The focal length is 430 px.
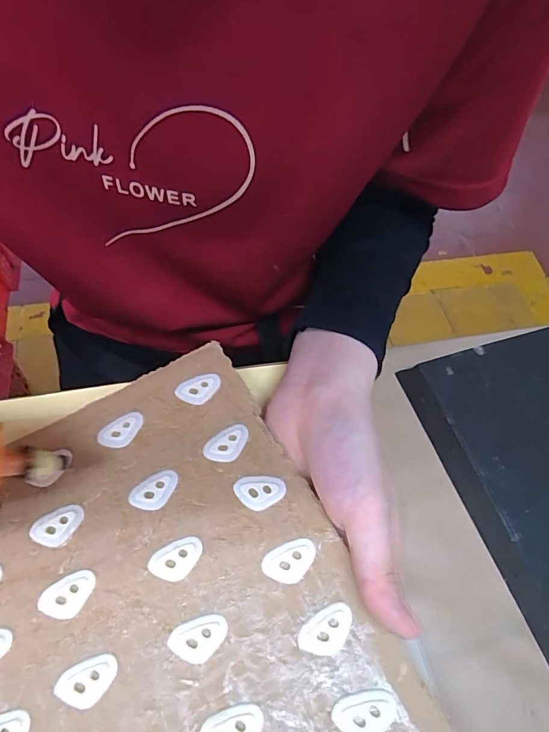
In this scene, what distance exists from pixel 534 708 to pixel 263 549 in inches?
6.11

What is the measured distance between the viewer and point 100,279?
307 millimetres

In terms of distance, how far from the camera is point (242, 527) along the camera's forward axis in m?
0.21

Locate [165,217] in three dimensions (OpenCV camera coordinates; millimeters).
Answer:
(-68, -93, 268)

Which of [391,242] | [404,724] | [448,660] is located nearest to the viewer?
[404,724]

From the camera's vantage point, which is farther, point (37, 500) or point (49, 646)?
point (37, 500)

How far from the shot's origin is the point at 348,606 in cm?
19.4

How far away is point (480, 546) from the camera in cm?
24.6

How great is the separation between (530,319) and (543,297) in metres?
0.09

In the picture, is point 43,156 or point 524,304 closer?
point 43,156

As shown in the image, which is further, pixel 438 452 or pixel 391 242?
pixel 391 242

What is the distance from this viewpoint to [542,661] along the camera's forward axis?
0.22 meters

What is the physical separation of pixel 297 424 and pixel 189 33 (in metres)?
0.19

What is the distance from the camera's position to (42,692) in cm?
18.6

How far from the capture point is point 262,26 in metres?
0.19

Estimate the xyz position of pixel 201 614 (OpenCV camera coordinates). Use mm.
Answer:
(-33, 114, 197)

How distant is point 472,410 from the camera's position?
259 mm

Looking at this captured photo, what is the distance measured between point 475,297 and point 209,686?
127.6 cm

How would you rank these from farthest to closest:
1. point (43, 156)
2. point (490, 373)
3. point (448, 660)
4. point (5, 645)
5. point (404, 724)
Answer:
point (490, 373)
point (43, 156)
point (448, 660)
point (5, 645)
point (404, 724)

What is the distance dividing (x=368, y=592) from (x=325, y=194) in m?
0.21

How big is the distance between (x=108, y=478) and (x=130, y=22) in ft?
0.71

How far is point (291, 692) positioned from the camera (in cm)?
18.2

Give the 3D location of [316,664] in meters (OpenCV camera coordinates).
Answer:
(0.018, 0.129, 0.186)
